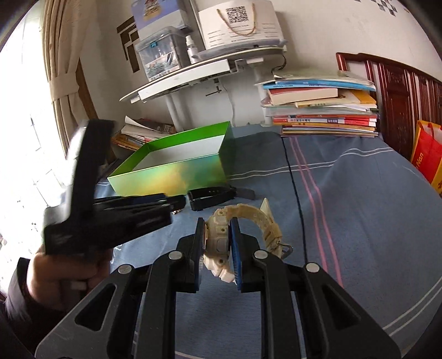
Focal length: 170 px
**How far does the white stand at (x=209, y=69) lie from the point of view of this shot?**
308 millimeters

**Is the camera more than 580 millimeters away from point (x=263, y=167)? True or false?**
false

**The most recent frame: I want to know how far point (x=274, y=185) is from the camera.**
281 millimeters

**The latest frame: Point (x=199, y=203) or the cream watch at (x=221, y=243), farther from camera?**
point (x=199, y=203)

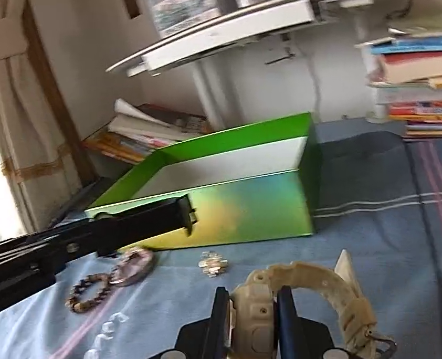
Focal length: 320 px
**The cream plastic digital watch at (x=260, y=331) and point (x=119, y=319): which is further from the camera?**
point (x=119, y=319)

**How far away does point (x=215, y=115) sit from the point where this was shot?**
701 millimeters

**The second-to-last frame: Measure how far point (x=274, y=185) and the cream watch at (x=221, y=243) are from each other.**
199 millimeters

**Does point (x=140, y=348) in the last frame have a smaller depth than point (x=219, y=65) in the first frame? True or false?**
true

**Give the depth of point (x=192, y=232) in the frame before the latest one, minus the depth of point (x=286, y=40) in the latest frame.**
-361 millimeters

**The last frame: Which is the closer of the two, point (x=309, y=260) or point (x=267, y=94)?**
point (x=309, y=260)

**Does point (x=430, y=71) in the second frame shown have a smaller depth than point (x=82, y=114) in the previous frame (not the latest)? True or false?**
true

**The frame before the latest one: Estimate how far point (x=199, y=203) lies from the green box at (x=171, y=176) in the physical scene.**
80 millimeters

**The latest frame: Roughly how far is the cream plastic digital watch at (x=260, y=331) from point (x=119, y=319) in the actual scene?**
236 millimeters

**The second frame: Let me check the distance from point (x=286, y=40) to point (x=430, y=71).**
336 millimeters

